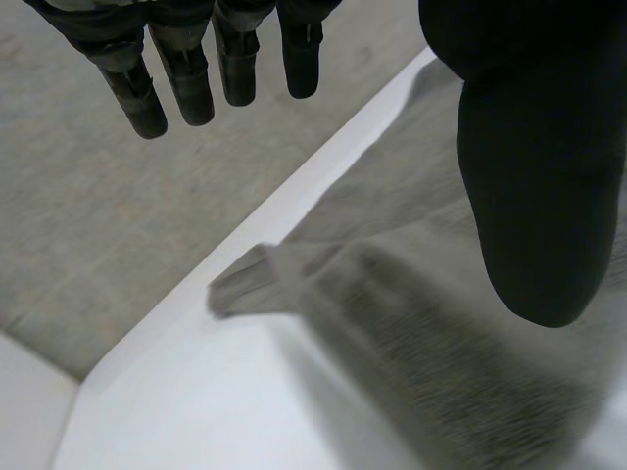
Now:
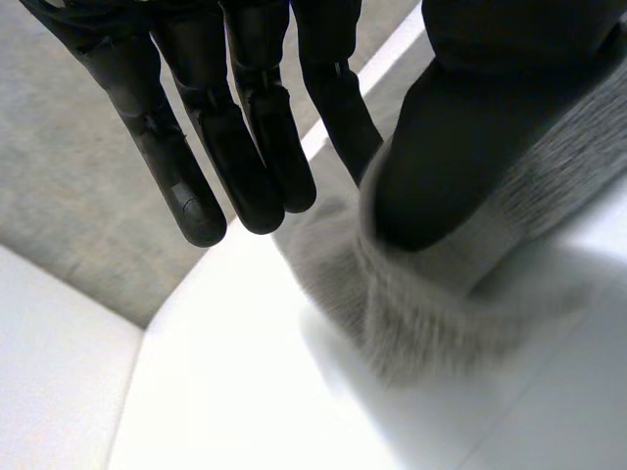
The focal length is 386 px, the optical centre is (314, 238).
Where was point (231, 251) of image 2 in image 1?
[173, 318]
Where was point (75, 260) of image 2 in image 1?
[20, 313]
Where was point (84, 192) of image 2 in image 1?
[39, 250]
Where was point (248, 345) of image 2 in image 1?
[174, 418]
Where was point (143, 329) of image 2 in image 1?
[80, 382]
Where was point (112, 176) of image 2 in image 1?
[68, 238]
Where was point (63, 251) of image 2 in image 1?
[8, 303]
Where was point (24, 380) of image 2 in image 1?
out of view
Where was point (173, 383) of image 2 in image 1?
[105, 445]
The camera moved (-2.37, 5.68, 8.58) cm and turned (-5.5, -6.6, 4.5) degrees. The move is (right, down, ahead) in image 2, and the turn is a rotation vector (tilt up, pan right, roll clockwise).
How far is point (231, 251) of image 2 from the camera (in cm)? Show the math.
In image 1: (173, 318)
Lens distortion: small
Without the rotation = (173, 318) rotated by (5.5, 6.6, -4.5) degrees = (228, 287)
Disparity in y = 287 - 251 = 36 px
Pixels from centre = 287 - 238 = 49 px
Depth = (focal length * move down - pixels from centre * move ahead) / disparity = (386 * 5.68 - 49 * 8.58) / 36 = (2192.48 - 420.42) / 36 = 1772.06 / 36 = 49.2 cm
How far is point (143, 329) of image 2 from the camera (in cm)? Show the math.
In image 1: (80, 382)
Lens distortion: small
Without the rotation = (80, 382) rotated by (5.5, 6.6, -4.5) degrees = (152, 349)
Disparity in y = 349 - 329 = 20 px
Pixels from centre = 349 - 238 = 111 px
Depth = (focal length * move down - pixels from centre * move ahead) / disparity = (386 * 5.68 - 111 * 8.58) / 20 = (2192.48 - 952.38) / 20 = 1240.1 / 20 = 62.0 cm
